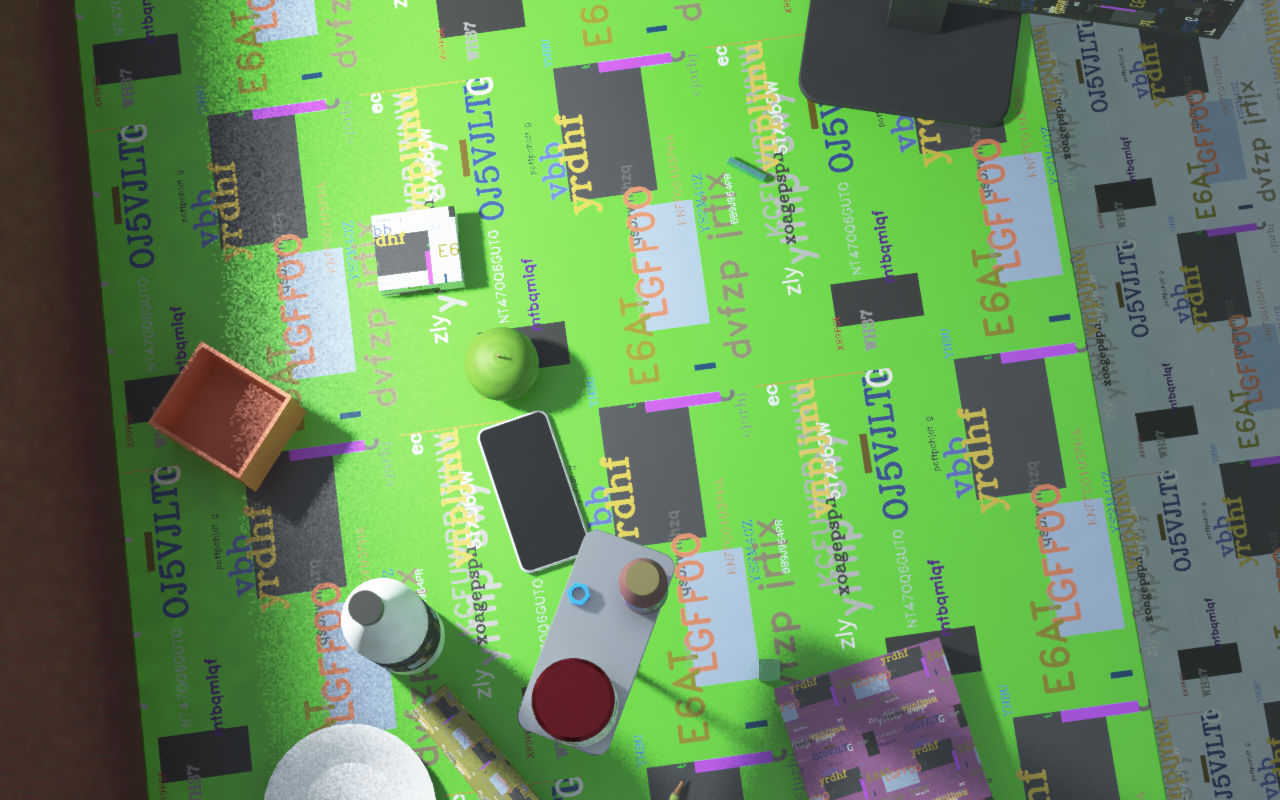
Looking through the camera, the block located at [769, 669] is about 2.27 m away.
The distance between the lens and the nut located at [578, 601] is 2.15 m.
The phone located at [533, 491] has a depth from the camera of 2.32 m.
The block located at [769, 669] and the phone located at [533, 491] are 0.30 m apart.
From the viewpoint of this photo, the bottle located at [643, 586] is 2.05 m away.
A string stretched from the bottle located at [643, 586] to the nut located at [578, 601] would measure 0.11 m.
Relative to the camera, the spot at pixel [832, 70] sits at a depth of 2.40 m.
The spot at pixel [577, 746] sits 2.12 m from the camera.
